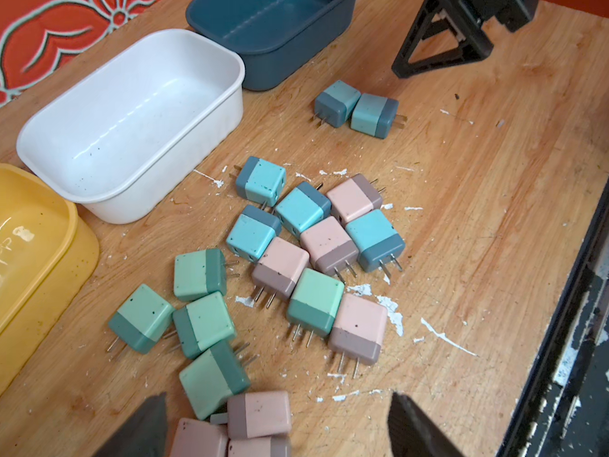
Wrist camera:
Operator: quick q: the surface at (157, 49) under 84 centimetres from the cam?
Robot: yep
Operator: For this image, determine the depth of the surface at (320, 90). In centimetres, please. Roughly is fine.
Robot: 43 centimetres
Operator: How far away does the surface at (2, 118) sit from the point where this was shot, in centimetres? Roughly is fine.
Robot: 40 centimetres
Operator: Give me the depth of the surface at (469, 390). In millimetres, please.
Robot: 267 millimetres
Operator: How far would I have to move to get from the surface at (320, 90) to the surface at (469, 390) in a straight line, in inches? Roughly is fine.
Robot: 14 inches
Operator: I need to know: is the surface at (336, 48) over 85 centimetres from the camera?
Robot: nope
